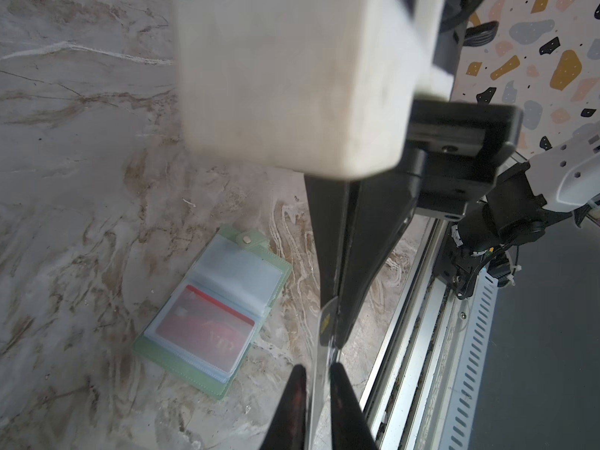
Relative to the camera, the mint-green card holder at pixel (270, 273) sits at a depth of 32.1 centimeters.
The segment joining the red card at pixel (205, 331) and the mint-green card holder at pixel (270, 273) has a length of 9.3 centimeters.
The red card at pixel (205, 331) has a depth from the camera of 27.4 centimeters.
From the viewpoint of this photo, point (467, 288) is 38.1 centimeters away.
